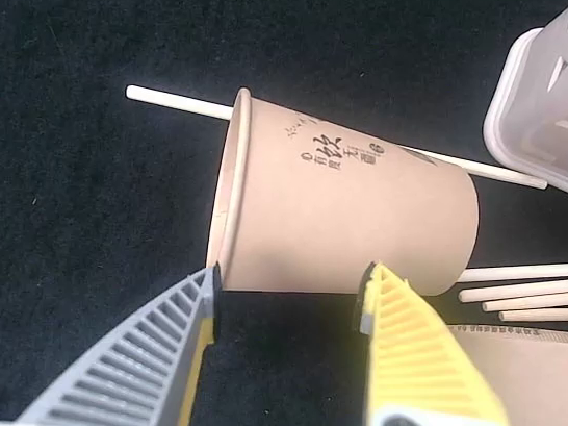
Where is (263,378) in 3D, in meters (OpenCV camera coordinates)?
(-0.009, 0.071, 0.204)

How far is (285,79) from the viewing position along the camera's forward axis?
0.23 m

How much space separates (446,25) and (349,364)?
0.551 ft

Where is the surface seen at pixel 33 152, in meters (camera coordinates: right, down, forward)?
(-0.115, -0.028, 0.214)

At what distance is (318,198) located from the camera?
0.15 meters

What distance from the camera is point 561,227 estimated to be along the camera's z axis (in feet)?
0.73

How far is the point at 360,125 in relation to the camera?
0.737ft

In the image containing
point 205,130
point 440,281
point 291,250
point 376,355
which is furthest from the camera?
point 205,130

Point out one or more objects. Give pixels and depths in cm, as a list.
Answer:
- chopstick [176,102]: 21.9 cm

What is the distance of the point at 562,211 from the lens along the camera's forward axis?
223 millimetres

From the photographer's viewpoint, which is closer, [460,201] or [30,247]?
[460,201]

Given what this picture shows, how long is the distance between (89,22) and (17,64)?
3.9cm

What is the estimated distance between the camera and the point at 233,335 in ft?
0.68

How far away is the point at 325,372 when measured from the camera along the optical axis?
8.10 inches

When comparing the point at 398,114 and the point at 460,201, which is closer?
the point at 460,201

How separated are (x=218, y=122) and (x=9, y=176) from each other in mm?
98

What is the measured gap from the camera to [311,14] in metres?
0.23

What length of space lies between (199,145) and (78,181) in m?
0.06
